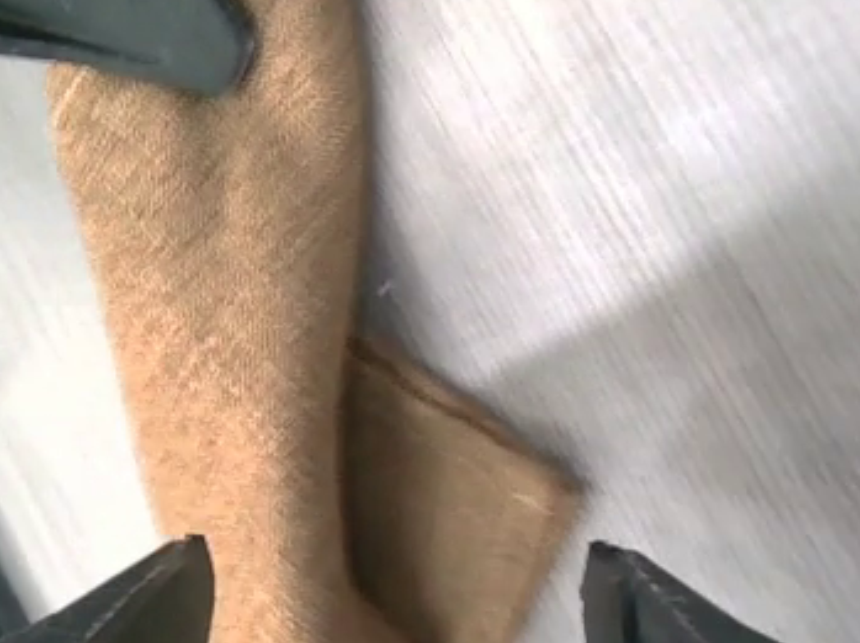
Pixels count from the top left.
Would the gripper still be short of the cloth near 223,208 after advancing 3 cm in the direction it points? Yes or no?
=> yes
Lateral shift needed to align the end effector with the cloth near 223,208? I need it in centimetres. Use a full sentence.
=> To line the gripper up with the cloth near 223,208, it needs to move 3.2 cm left.
